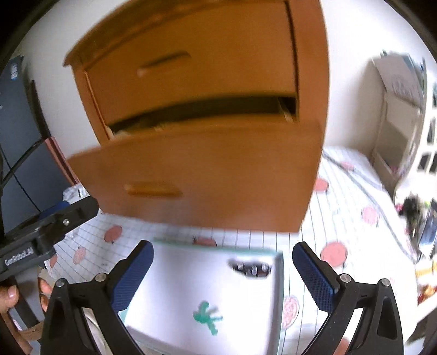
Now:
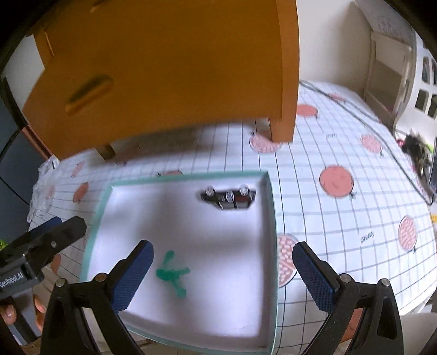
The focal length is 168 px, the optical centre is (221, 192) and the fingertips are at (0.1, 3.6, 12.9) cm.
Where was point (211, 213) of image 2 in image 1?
[238, 278]
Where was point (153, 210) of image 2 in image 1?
[190, 269]
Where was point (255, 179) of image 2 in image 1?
[272, 256]
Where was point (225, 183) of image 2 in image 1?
[250, 257]
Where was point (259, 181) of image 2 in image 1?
[275, 257]
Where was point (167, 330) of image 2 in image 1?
out of view
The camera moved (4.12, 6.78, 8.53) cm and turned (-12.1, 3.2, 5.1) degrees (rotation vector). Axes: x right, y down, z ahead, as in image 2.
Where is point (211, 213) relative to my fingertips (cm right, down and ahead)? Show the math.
Match in image 1: (238, 278)
Lens distortion: too large to triangulate
Depth ≈ 23.7 cm
Right of the camera = (x − centre x) × depth / focal length = (211 − 221) × 23.7 / 168 = -1.4 cm
Down from the camera = (y − centre y) × depth / focal length = (213 − 192) × 23.7 / 168 = 3.0 cm
Offset = (right, down, depth) − fingertips = (-1.4, 3.0, 23.7) − (0.1, 3.6, 12.9) = (-1.5, -0.6, 10.8) cm
Between the fingers? no
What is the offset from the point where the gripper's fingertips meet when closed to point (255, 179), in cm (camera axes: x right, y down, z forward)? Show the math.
Match in image 1: (272, 256)
Lens distortion: too large to triangulate
Depth ≈ 24.1 cm
Right of the camera = (x − centre x) × depth / focal length = (255 − 221) × 24.1 / 168 = 4.9 cm
Down from the camera = (y − centre y) × depth / focal length = (179 − 192) × 24.1 / 168 = -1.9 cm
Offset = (right, down, depth) − fingertips = (4.9, -1.9, 24.1) − (0.1, 3.6, 12.9) = (4.8, -5.5, 11.2) cm
Between the fingers? no
